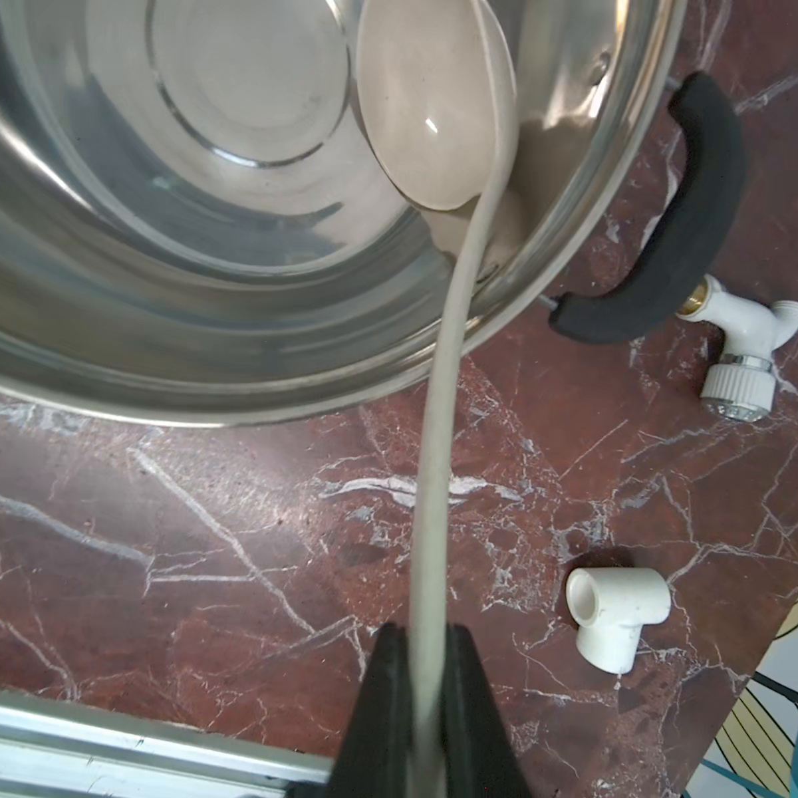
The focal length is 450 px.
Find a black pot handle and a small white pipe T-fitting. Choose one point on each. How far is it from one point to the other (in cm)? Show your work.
Black pot handle: pixel (612, 317), depth ≈ 14.3 cm
Small white pipe T-fitting: pixel (617, 600), depth ≈ 29.1 cm
Offset in the image plane ≈ 16.1 cm
Depth offset = 29.1 - 14.3 = 14.8 cm
Distance = √(offset in the image plane² + depth offset²) = √(16.1² + 14.8²) = 21.9 cm
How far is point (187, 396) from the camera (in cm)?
12.3
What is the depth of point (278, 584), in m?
0.263
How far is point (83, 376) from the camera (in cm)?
11.6
